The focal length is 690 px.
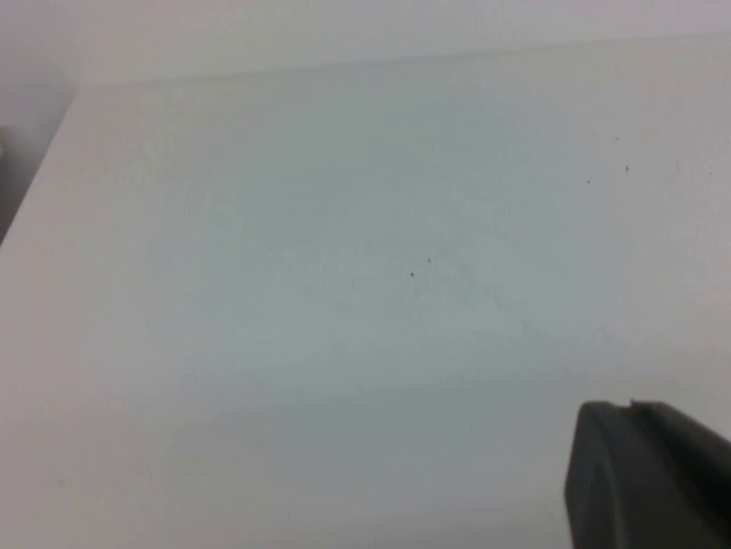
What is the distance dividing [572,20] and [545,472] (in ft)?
1.268

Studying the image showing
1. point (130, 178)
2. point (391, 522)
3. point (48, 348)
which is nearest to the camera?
point (391, 522)

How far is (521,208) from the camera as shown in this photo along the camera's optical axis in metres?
0.373

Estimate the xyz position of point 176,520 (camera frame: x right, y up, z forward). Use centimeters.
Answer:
(-6.8, -8.6, 25.0)

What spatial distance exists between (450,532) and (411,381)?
68 millimetres

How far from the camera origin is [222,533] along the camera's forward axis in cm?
24.5

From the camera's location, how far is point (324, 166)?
0.426m

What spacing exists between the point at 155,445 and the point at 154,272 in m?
0.112

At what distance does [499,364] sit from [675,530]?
215 millimetres

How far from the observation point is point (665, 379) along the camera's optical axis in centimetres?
27.8

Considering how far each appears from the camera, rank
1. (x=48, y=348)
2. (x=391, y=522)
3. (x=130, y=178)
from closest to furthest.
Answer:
(x=391, y=522) → (x=48, y=348) → (x=130, y=178)

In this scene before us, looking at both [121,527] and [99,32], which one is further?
[99,32]

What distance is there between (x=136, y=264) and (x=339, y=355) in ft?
0.434

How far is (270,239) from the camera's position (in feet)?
1.226

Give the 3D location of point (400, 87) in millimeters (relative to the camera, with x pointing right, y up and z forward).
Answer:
(23, 138, 498)

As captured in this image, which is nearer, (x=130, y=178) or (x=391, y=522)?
(x=391, y=522)

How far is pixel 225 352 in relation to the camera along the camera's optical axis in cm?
31.2

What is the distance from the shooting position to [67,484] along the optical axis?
26.6cm

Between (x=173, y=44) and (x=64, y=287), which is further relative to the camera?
(x=173, y=44)

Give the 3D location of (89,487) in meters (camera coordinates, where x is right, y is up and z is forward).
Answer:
(-0.105, -0.078, 0.264)

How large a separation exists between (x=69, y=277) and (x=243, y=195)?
106mm

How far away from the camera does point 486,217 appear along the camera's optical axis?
1.214ft

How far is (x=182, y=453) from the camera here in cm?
27.2
